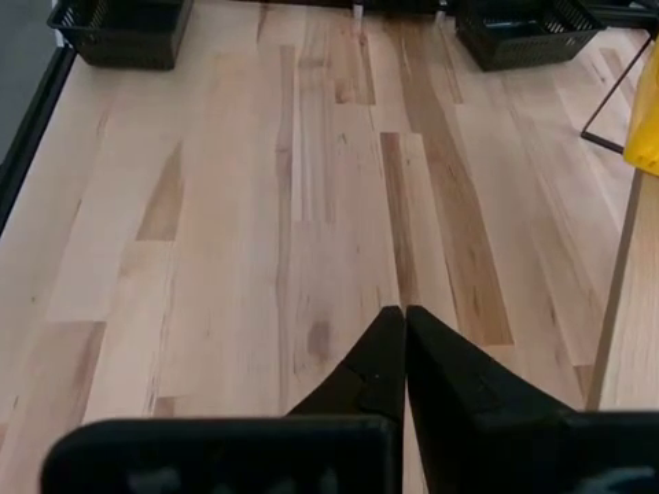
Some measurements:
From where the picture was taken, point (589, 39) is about 51.6 cm away.
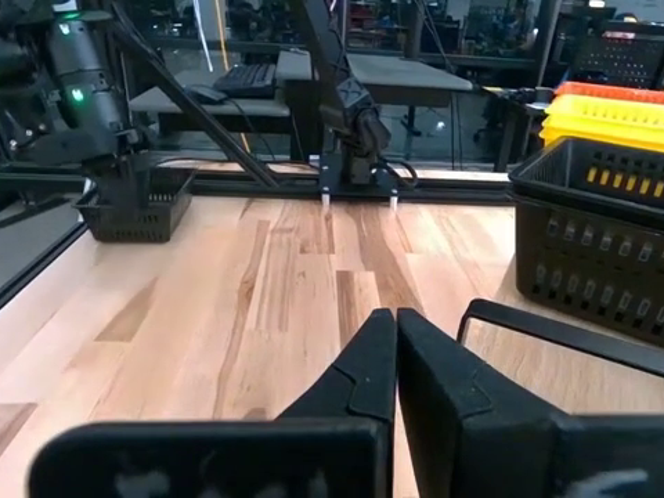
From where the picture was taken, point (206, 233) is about 60.7 cm away.
